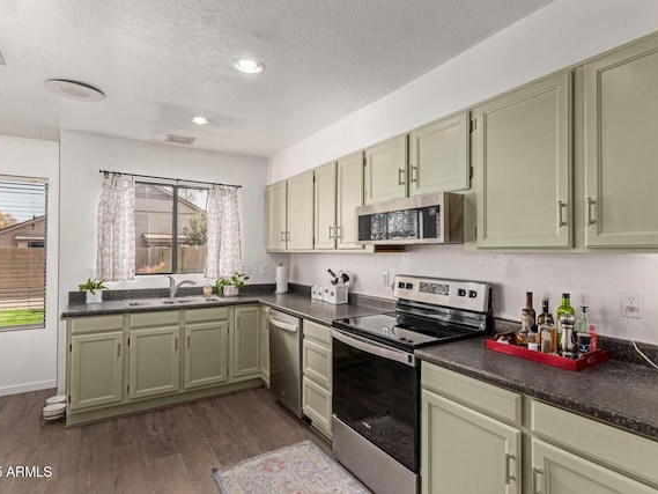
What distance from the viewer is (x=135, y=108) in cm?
309

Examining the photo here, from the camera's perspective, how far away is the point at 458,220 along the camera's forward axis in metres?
2.11

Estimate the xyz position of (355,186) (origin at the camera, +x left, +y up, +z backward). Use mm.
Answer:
(-210, 469, -2993)

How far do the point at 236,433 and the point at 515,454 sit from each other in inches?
85.8

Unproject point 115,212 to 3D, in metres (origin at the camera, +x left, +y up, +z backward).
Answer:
(2.09, 0.34, -3.82)

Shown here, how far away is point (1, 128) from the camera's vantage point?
3.62 meters

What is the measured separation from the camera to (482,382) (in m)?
1.59

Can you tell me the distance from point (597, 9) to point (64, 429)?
4.32 m

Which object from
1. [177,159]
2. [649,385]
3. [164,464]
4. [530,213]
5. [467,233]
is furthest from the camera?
[177,159]

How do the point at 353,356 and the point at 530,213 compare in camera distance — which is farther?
the point at 353,356

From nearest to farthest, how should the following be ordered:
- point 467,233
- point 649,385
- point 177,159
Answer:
1. point 649,385
2. point 467,233
3. point 177,159

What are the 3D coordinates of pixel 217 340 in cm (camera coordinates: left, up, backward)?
(106, -89, -370)

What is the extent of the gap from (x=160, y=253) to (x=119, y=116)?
148 cm

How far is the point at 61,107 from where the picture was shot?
3085 mm

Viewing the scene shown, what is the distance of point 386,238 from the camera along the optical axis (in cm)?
253

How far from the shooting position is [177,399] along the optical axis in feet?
11.7

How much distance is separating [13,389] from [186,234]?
7.22 ft

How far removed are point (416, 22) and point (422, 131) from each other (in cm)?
62

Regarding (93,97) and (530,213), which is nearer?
(530,213)

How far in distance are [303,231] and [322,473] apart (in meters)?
2.08

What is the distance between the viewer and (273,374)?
11.7 ft

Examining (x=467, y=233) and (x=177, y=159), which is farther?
(x=177, y=159)

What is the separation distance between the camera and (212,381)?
3667mm
